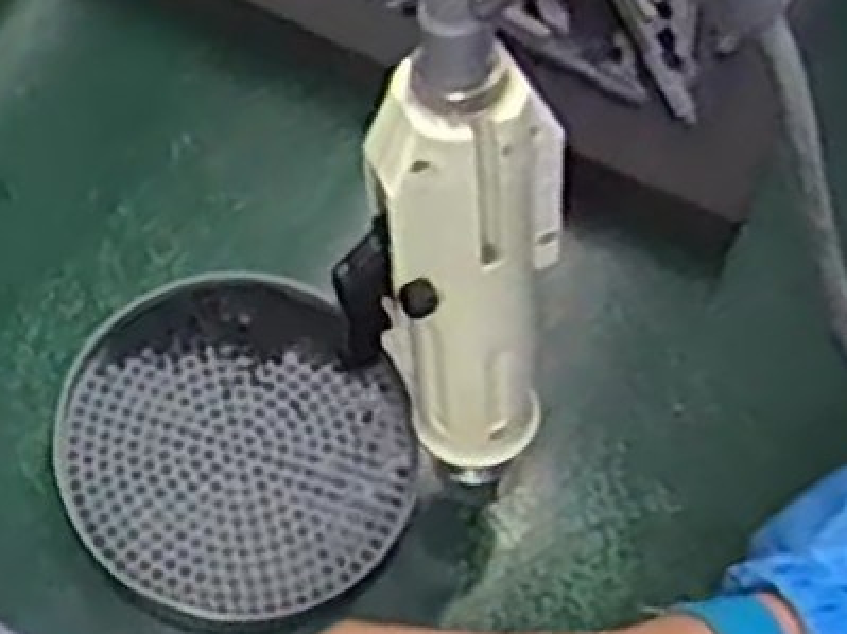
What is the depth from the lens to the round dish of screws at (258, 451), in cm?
48.8
